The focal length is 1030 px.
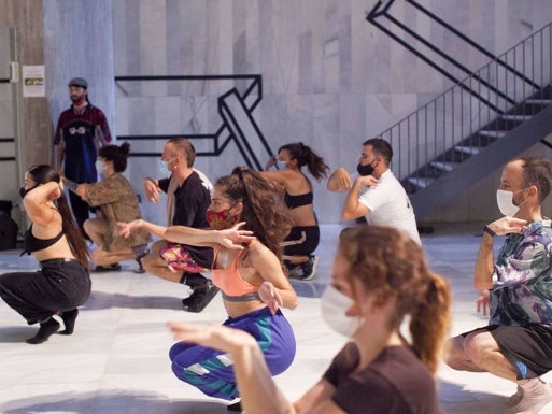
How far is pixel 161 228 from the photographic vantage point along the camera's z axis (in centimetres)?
482

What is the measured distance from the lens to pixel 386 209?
653cm

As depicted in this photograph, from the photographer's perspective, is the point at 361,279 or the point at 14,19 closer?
the point at 361,279

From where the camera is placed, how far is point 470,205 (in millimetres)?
12253

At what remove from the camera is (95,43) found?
37.0 feet

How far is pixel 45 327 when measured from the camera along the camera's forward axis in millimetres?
6333

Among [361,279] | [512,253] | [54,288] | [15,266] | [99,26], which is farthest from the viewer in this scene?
[99,26]

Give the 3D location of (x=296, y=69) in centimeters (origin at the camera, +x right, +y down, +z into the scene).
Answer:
(23, -158, 1183)

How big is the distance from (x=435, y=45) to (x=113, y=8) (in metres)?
3.71

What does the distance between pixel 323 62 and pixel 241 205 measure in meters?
7.53

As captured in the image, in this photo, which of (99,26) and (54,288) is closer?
(54,288)

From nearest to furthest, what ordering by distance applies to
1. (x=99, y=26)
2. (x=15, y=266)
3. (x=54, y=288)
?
(x=54, y=288), (x=15, y=266), (x=99, y=26)

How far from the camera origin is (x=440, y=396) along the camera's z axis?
509 centimetres

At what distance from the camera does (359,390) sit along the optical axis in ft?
8.07

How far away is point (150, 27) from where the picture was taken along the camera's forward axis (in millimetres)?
11766

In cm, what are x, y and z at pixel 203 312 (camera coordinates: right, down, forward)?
(-50, 74, 721)

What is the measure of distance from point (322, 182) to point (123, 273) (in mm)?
3766

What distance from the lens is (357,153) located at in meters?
11.9

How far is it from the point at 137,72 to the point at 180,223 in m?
5.13

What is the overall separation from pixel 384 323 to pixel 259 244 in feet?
6.42

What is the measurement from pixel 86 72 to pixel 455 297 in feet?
17.1

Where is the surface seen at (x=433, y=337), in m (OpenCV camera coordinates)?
(0.38, 0.32, 2.53)

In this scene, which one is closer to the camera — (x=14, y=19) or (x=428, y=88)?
(x=14, y=19)
